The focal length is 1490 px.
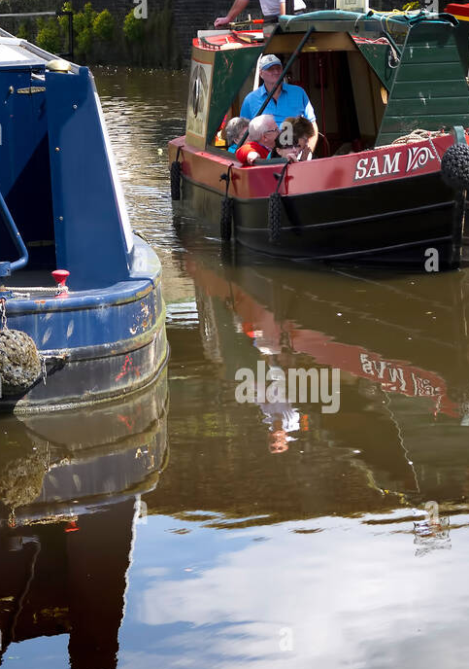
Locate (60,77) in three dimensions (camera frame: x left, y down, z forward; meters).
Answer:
(0.91, -1.34, 7.93)

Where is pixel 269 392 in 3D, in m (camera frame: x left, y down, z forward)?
(-0.19, 0.32, 8.25)

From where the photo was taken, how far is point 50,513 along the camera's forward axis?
6.34m

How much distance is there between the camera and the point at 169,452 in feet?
23.5

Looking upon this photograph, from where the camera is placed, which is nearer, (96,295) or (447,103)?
(96,295)

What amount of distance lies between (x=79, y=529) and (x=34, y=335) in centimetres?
144

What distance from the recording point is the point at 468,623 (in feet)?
16.5

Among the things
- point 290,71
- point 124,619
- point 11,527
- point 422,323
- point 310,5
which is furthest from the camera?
point 310,5

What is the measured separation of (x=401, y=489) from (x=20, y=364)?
194cm

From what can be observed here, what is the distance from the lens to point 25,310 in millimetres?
7260

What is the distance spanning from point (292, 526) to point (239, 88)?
7549 mm

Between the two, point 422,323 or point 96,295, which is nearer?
point 96,295

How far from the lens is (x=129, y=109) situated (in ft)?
79.6

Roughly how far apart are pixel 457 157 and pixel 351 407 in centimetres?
319

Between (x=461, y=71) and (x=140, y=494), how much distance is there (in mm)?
5792

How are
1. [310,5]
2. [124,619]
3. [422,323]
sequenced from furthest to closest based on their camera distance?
[310,5] → [422,323] → [124,619]

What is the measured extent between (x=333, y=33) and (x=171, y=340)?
377cm

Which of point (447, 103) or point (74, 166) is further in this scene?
point (447, 103)

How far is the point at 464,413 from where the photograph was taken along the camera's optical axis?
299 inches

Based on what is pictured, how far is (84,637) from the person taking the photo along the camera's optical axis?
506cm

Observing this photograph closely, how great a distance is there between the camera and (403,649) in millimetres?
4839

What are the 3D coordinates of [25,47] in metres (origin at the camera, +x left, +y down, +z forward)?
(1.28, -1.76, 9.33)

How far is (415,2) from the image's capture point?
27879 mm
